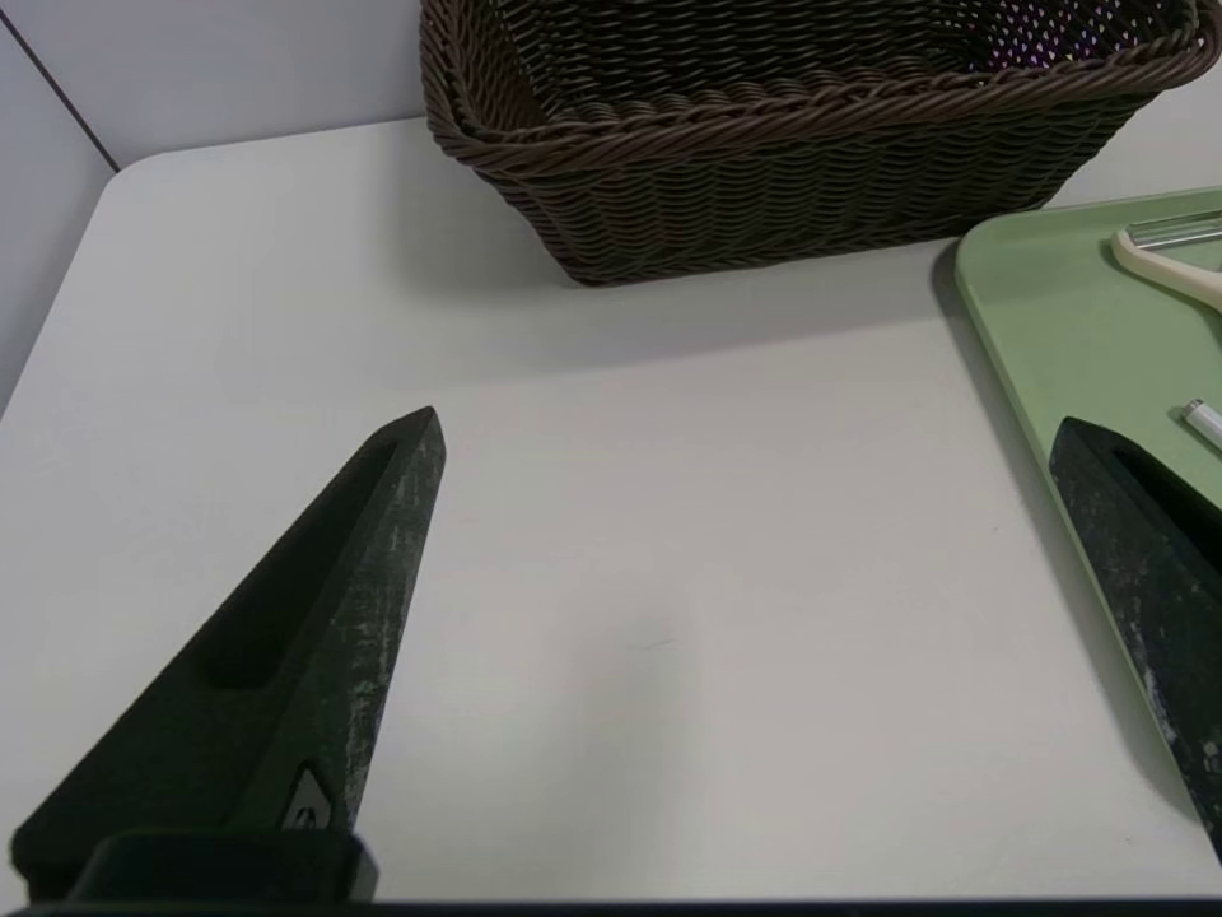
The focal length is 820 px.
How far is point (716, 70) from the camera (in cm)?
44.7
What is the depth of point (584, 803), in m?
0.251
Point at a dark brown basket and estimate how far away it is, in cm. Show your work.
Pixel: (811, 154)
Edges: (437, 143), (1105, 143)
Apparent size = 1105 - 437 = 668 px
Physical size ≈ 26.6 cm
Distance = focal length × physical size / apparent size = 820 × 26.6 / 668 = 32.7 cm
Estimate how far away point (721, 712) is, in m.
0.264
